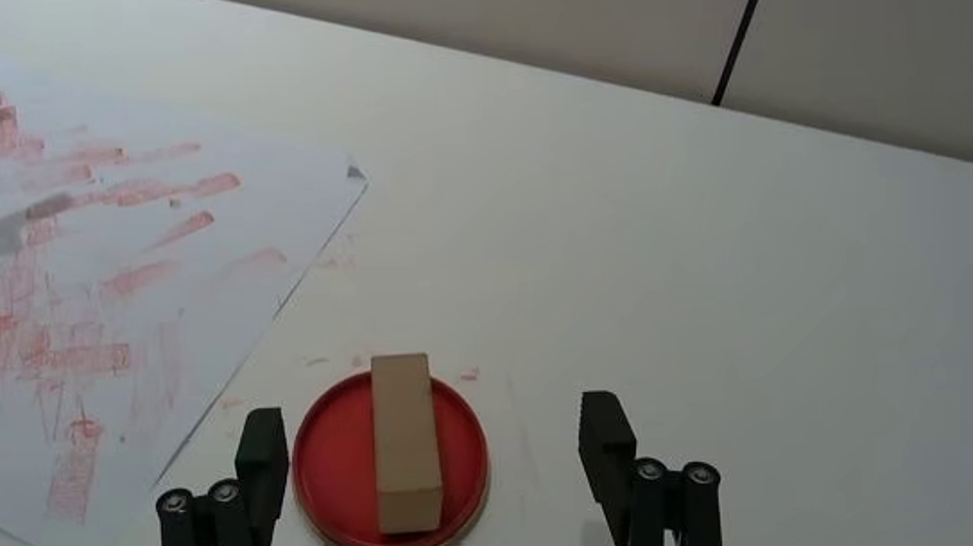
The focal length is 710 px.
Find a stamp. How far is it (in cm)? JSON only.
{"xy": [407, 439], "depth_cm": 22.3}
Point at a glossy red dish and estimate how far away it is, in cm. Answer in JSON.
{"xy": [332, 475], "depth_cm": 24.2}
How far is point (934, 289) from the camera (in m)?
0.321
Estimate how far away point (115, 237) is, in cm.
32.1
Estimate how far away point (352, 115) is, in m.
0.387
